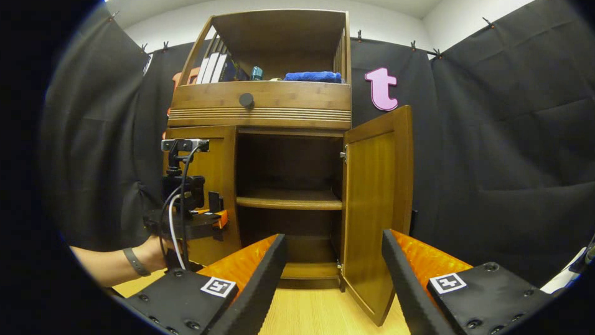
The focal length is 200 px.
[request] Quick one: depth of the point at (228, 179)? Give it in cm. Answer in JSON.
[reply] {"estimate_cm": 51.1}
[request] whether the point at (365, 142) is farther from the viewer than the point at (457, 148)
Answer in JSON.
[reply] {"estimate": false}
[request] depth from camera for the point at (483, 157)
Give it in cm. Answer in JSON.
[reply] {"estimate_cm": 65.1}
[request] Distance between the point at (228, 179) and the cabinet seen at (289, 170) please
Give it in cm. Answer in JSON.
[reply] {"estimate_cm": 38.1}
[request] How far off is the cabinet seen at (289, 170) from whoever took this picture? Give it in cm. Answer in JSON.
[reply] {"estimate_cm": 86.0}
